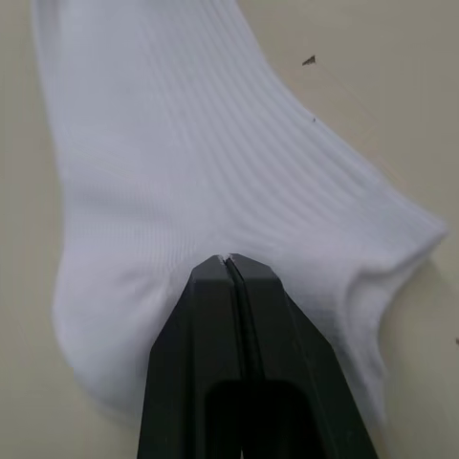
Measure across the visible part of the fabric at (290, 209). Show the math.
Real span ≈ 10.1 cm
Endpoints: (65, 209), (422, 209)
Span in the image = 422 - 65 = 357 px
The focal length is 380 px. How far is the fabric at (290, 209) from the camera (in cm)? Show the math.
Distance = focal length · real span / span in the image = 380 · 10.1 / 357 = 10.8 cm
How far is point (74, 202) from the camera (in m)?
0.115
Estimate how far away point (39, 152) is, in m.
0.127
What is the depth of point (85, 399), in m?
0.089
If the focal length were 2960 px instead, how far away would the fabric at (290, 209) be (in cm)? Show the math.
Distance = focal length · real span / span in the image = 2960 · 10.1 / 357 = 83.7 cm
